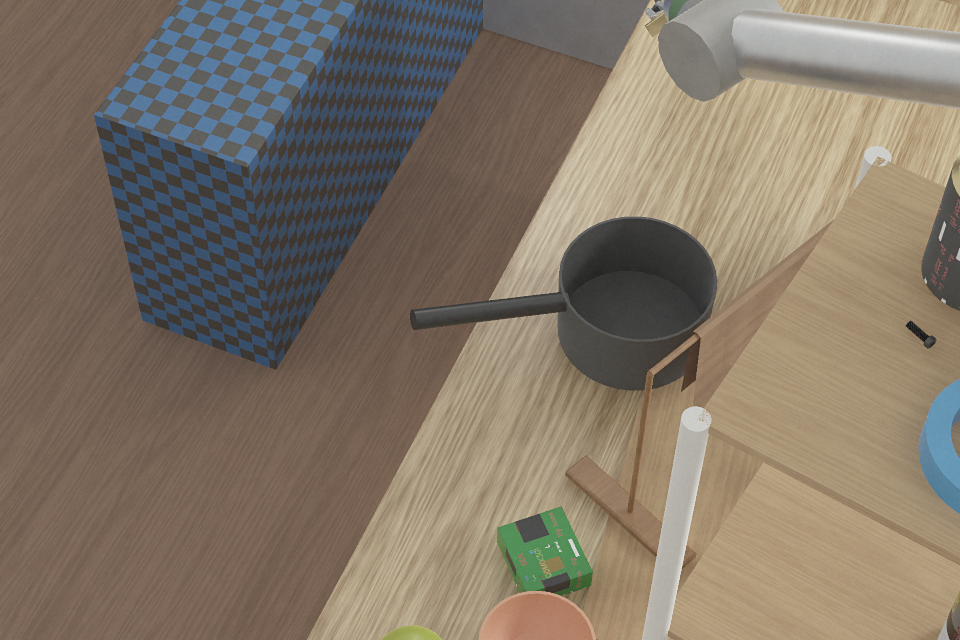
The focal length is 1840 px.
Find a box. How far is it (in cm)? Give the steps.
Position in the image: (544, 554)
Edge pixels: (527, 517), (561, 595)
Span in pixels = sqrt((561 - 527)^2 + (595 - 517)^2) = 85 px
Actual span ≈ 8.7 cm
Depth = focal length * actual span / span in pixels = 1840 * 8.7 / 85 = 188.3 cm
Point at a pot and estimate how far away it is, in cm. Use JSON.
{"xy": [618, 298], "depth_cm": 206.7}
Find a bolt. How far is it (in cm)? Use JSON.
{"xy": [921, 335], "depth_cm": 127.6}
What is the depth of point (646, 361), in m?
1.952
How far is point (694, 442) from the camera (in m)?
1.246
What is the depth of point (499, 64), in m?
3.221
